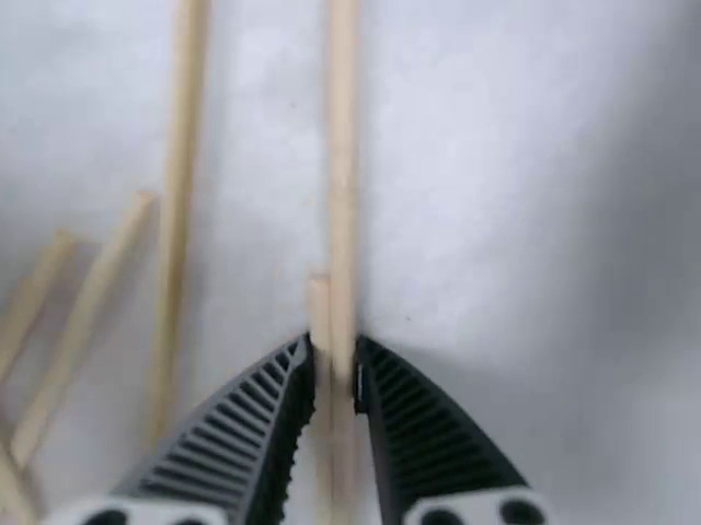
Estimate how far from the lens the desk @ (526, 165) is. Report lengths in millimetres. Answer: 115 mm
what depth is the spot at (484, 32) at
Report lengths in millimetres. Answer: 101 mm
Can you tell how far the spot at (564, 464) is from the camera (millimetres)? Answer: 161 mm
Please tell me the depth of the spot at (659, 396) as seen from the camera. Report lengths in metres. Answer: 0.150 m
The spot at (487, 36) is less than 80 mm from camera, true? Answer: No
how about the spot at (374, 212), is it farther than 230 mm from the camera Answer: No
